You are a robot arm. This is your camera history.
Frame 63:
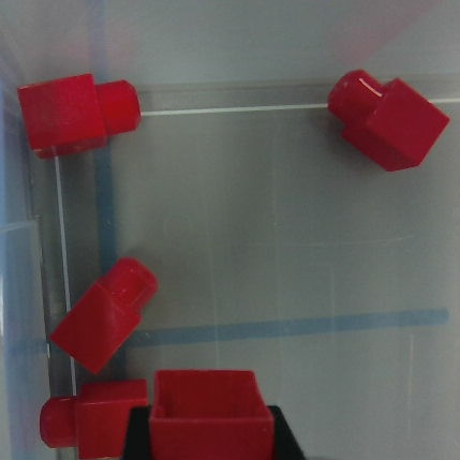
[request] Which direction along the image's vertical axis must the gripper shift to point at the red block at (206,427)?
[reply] Up.
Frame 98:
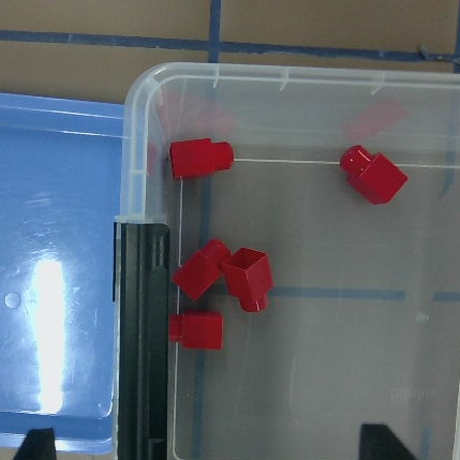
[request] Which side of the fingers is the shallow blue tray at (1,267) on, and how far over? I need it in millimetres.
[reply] 178mm to the left.
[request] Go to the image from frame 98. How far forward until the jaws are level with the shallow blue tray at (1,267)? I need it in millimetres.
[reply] 334mm.
